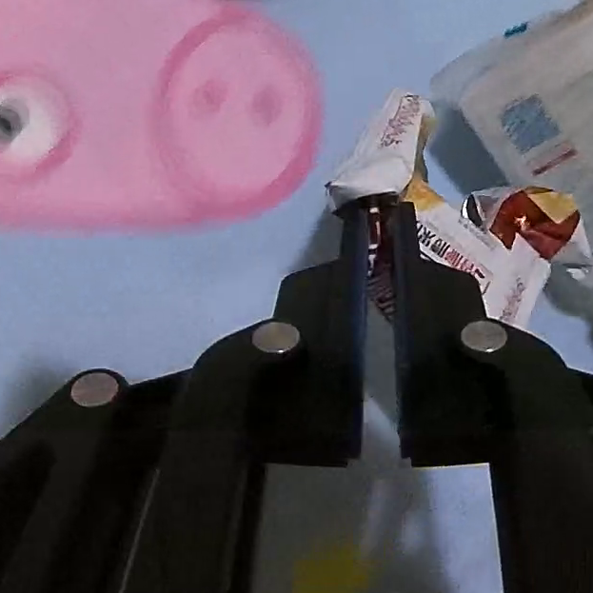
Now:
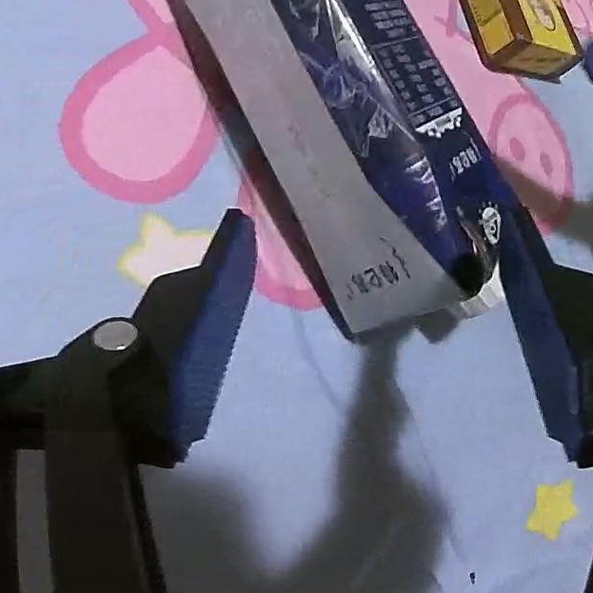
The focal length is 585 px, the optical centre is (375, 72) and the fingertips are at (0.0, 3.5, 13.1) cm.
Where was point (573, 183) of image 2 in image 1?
[320, 118]
